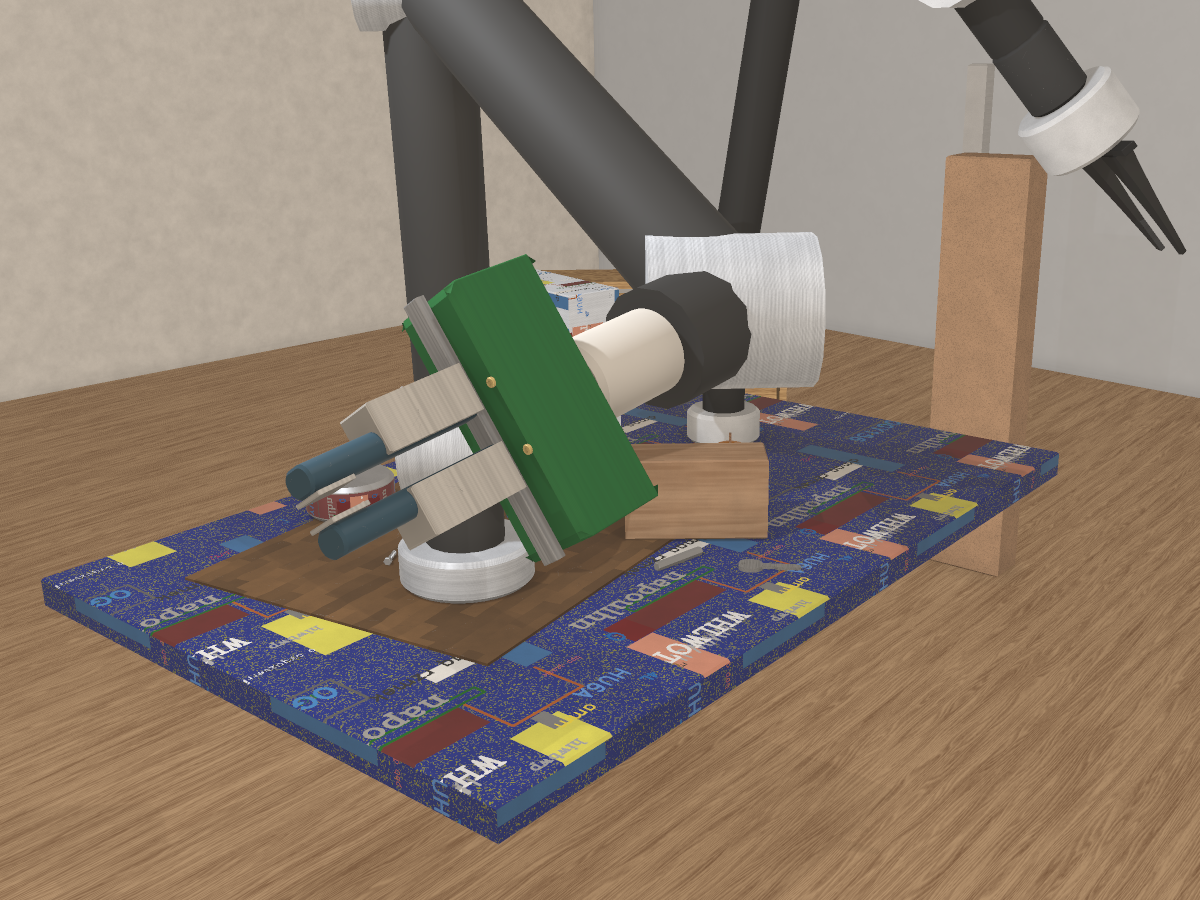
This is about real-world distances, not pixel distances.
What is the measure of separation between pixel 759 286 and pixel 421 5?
331 millimetres

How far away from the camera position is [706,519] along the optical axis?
114.1 centimetres

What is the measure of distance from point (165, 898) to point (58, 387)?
2.981m

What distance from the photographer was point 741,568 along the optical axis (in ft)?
3.554

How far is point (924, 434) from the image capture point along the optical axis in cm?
143.6

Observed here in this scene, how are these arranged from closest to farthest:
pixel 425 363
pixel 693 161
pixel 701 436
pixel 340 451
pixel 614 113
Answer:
pixel 340 451
pixel 425 363
pixel 614 113
pixel 701 436
pixel 693 161

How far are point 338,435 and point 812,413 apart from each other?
2.482m

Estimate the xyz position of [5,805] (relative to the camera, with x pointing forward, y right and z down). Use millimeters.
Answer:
(1978, -912, 545)

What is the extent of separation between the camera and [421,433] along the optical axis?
0.548 meters

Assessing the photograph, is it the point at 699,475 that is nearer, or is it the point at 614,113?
the point at 614,113

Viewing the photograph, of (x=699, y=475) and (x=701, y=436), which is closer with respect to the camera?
(x=699, y=475)

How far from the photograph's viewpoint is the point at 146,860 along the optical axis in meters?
1.837

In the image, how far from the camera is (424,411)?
55.3 centimetres

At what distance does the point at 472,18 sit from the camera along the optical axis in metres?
0.813

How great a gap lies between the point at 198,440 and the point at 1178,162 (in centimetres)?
301.9

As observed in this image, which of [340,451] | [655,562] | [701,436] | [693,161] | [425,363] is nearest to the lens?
[340,451]

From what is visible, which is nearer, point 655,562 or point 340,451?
point 340,451

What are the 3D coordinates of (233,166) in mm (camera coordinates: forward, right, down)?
(4592, -1305, -1010)

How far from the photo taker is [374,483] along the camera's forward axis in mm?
1206

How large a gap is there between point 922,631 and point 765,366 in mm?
1903

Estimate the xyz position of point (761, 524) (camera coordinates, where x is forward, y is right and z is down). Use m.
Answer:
(1.141, 0.143, 0.066)

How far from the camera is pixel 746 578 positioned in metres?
1.070

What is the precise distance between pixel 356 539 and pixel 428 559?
0.515m
